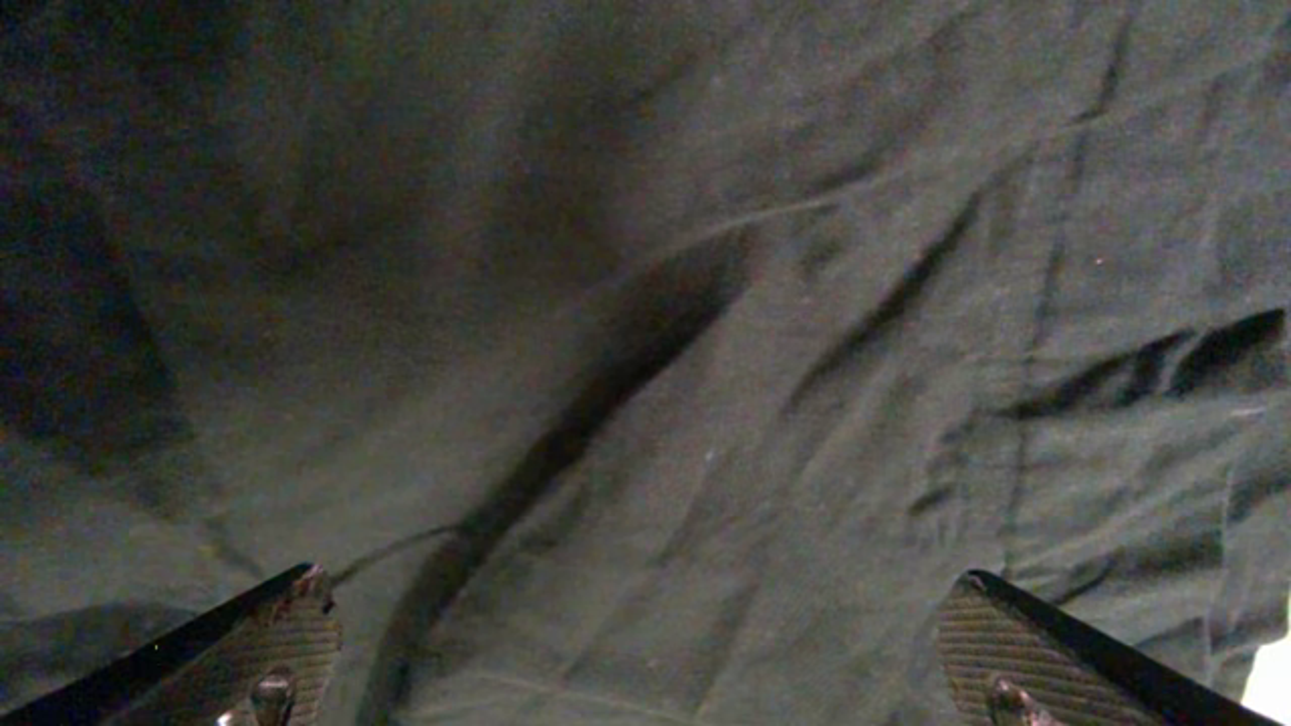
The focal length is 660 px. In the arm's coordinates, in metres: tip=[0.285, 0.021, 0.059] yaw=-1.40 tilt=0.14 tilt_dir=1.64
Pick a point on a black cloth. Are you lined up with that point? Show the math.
Black cloth: at (747, 301)
Spot straight below the gripper: (680, 390)
Error right in the image ≈ 0.014 m
Error up in the image ≈ 0.024 m
Image right, in the arm's axes = (cos(yaw), sin(yaw)) = (cos(-1.40), sin(-1.40)) = (0.170, -0.985)
Image up, in the arm's axes = (-sin(yaw), cos(yaw)) = (0.985, 0.170)
Move = error right × image right + error up × image up = 0.014 × (0.170, -0.985) + 0.024 × (0.985, 0.170) = (0.026, -0.010) m
Target = tip + move = (0.285, 0.021) + (0.026, -0.010) = (0.311, 0.011) m
Length of the move = √(0.026² + (-0.010)²) = 0.028 m
Lined up (within 0.02 m)? 0.028 ≥ 0.02, so no
